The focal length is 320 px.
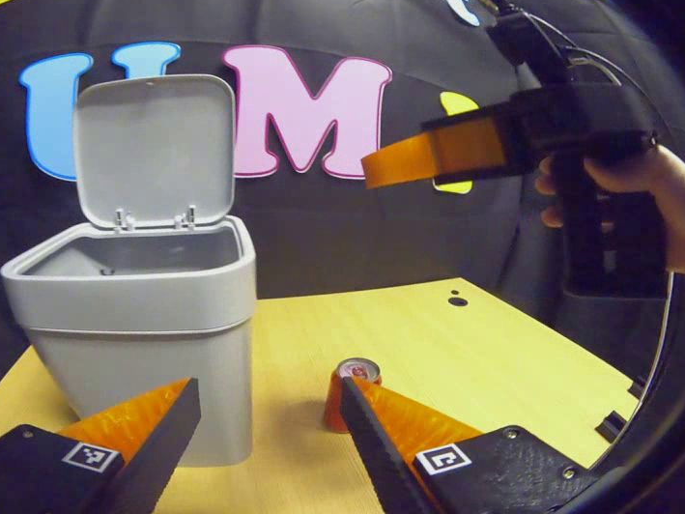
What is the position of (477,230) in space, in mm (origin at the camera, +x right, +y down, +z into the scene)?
(410, -86, 863)

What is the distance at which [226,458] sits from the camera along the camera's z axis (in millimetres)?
265

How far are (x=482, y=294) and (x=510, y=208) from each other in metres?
0.33

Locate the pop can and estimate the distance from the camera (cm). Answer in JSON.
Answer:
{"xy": [331, 413], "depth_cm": 35.2}

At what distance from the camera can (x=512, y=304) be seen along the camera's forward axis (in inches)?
38.74

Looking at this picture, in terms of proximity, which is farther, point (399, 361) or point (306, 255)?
point (306, 255)

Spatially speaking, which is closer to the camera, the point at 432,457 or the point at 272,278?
the point at 432,457

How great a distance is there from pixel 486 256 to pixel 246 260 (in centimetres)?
89.9

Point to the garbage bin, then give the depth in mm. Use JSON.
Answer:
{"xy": [144, 335], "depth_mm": 167}

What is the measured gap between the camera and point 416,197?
0.73 metres

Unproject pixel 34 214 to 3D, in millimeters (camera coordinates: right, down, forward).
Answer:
(-607, -101, 382)

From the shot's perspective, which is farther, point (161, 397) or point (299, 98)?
point (299, 98)

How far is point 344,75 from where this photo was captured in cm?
54.4

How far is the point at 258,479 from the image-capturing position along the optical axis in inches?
10.35

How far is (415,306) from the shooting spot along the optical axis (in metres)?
0.73

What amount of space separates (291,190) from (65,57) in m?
0.58

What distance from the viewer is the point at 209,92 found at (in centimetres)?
27.8

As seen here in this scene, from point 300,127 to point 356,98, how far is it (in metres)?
0.14

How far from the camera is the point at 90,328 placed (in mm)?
148
